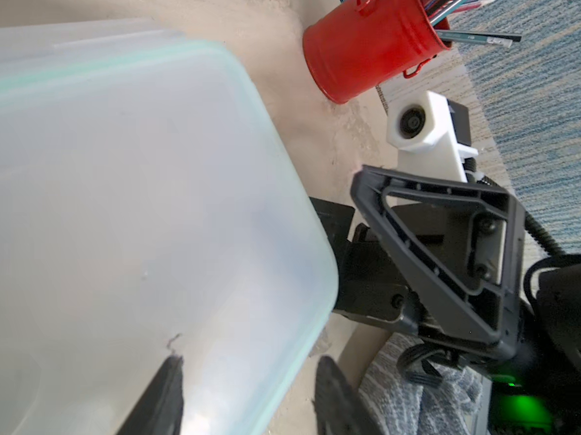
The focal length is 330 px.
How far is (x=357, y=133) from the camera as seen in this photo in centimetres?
38.1

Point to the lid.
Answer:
(49, 203)

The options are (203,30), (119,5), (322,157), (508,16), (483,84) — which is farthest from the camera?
(483,84)

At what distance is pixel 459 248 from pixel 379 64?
221 millimetres

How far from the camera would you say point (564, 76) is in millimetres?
420

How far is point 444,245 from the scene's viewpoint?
169 mm

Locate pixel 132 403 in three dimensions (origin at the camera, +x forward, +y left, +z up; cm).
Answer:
(12.4, 6.0, -6.5)

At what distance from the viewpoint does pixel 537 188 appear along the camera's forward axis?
0.48 metres

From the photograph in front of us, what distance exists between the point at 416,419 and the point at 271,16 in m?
0.35

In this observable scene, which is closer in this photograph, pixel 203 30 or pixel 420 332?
pixel 420 332

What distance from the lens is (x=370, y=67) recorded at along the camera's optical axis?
1.072 feet

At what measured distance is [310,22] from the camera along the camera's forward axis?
0.35 m

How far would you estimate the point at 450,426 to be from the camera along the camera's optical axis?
1.061ft

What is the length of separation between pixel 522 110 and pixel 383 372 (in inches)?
14.60

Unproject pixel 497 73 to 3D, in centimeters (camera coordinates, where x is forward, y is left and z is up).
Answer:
(44.9, -26.4, 17.7)

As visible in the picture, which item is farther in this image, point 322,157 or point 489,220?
point 322,157

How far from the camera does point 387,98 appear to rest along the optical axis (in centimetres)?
50.7

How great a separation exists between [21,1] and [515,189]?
0.57m
